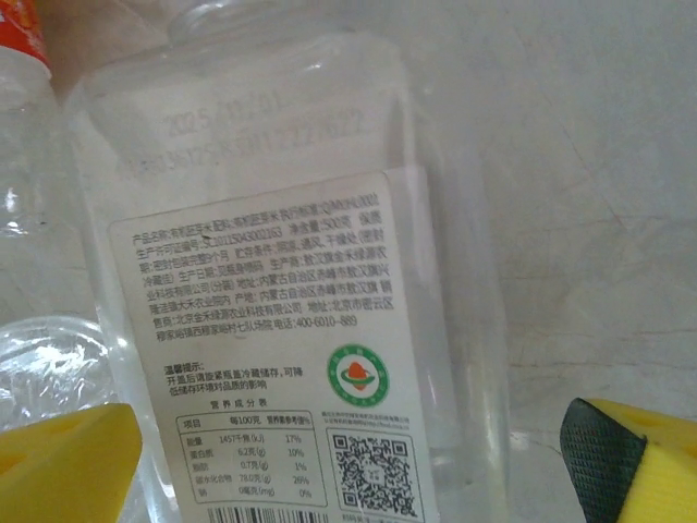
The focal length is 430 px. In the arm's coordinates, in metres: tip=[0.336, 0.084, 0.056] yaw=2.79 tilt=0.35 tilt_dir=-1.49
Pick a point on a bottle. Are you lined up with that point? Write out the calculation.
Bottle: pixel (27, 102)
Where the gripper would land: (370, 354)
Gap right in the picture ≈ -0.116 m
Gap up in the picture ≈ 0.083 m
Picture right, in the arm's axes = (cos(yaw), sin(yaw)) = (cos(2.79), sin(2.79)) = (-0.939, 0.344)
Picture up, in the arm's axes = (-sin(yaw), cos(yaw)) = (-0.344, -0.939)
Move = gap right × picture right + gap up × picture up = -0.116 × (-0.939, 0.344) + 0.083 × (-0.344, -0.939) = (0.080, -0.118) m
Goal = tip + move = (0.336, 0.084) + (0.080, -0.118) = (0.416, -0.034) m
Length of the move = √(0.080² + (-0.118)²) = 0.143 m
Lined up (within 0.02 m)? 0.143 ≥ 0.02, so no
